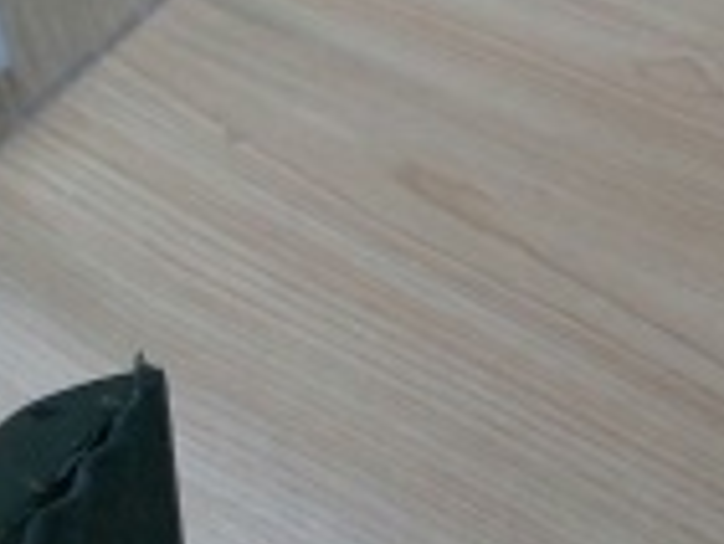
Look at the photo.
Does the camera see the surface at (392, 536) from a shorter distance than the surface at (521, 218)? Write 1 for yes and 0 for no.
1
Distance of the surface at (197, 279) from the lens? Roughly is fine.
22 cm
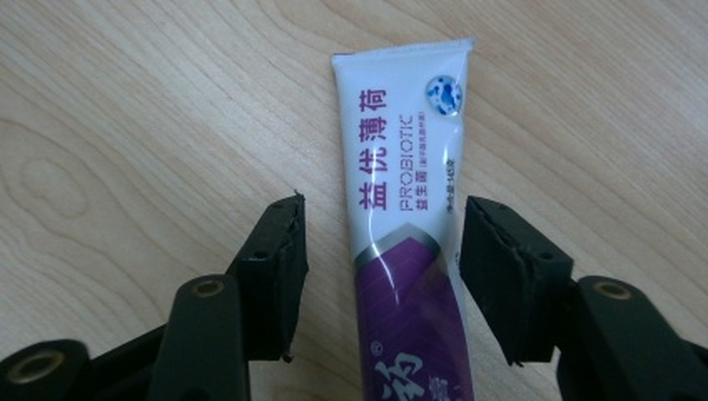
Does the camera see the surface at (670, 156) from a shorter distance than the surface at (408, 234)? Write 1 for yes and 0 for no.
0
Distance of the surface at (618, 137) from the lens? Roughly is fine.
13 cm
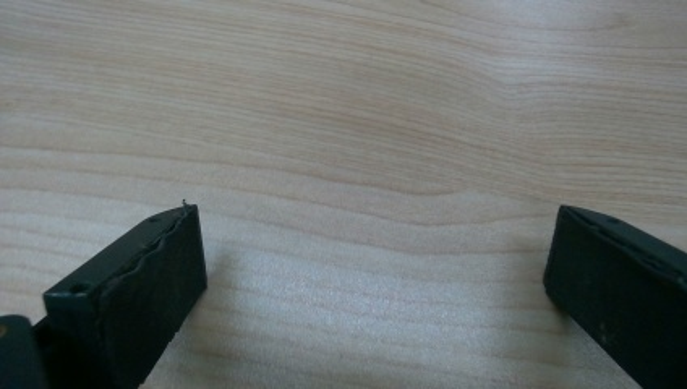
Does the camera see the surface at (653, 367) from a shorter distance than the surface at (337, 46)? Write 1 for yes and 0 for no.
1
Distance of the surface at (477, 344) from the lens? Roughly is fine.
9 cm
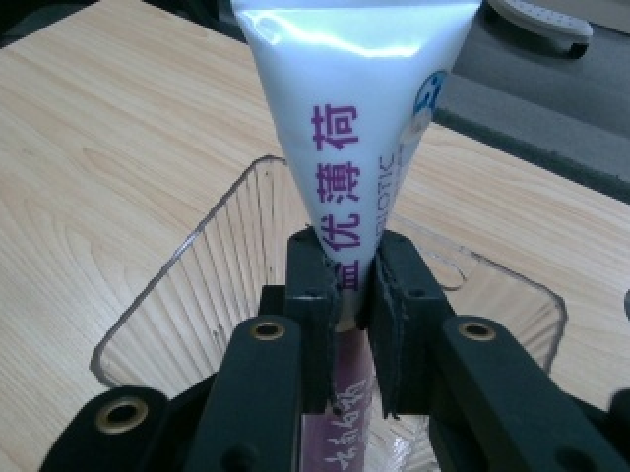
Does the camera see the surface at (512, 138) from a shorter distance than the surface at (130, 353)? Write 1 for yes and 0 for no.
0
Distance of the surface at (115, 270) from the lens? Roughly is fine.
25 cm
